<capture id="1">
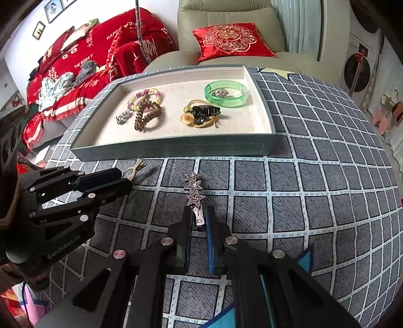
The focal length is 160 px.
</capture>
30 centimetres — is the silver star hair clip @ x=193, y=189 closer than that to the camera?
Yes.
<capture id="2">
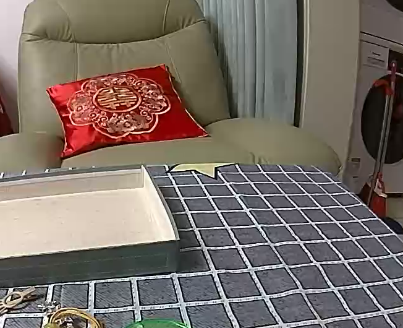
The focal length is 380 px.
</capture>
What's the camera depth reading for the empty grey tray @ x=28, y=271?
31.1 centimetres.
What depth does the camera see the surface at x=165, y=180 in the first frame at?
17.0 centimetres.
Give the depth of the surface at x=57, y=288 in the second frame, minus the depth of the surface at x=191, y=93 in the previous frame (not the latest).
6.0 centimetres.
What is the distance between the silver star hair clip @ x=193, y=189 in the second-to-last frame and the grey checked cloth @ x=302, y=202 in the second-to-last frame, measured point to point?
11.6 centimetres.
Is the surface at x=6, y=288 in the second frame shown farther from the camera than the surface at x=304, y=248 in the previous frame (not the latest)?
Yes.
